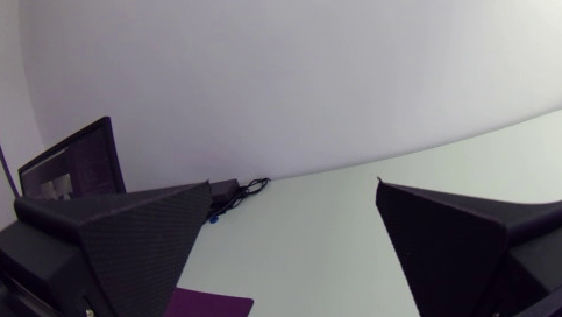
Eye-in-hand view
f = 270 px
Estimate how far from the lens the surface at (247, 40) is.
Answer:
776 mm
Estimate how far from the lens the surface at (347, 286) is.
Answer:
432 mm
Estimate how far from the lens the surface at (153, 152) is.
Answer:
1062 mm
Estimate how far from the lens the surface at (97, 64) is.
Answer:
949 mm
